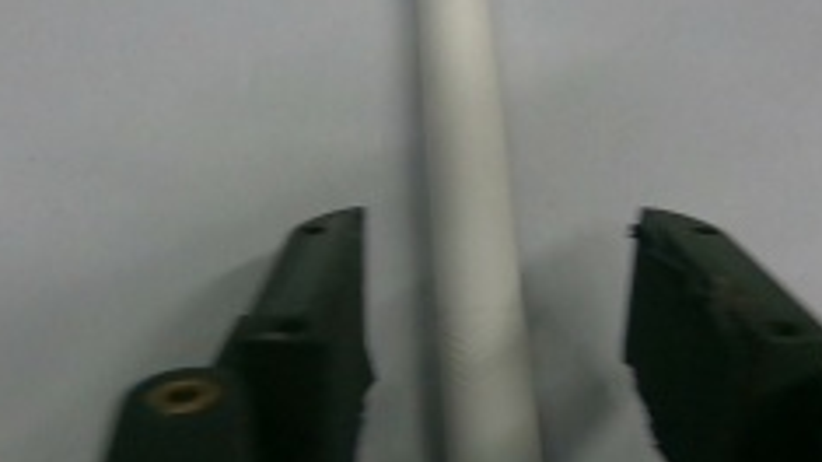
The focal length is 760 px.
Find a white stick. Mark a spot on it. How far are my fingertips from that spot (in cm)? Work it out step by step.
Where the fingertips would meet: at (495, 296), depth ≈ 11.4 cm
White stick: at (494, 446), depth ≈ 10.1 cm
Ahead = object depth - fingertip depth = 10.1 - 11.4 = -1.3 cm
Right of the fingertips ≈ -0.1 cm
Down from the fingertips ≈ 1.9 cm
Distance = √(ahead² + right² + down²) = √((-1.3)² + (-0.1)² + 1.9²) = 2.3 cm
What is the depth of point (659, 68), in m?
0.135
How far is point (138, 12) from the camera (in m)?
0.133
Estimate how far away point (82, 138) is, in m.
0.123
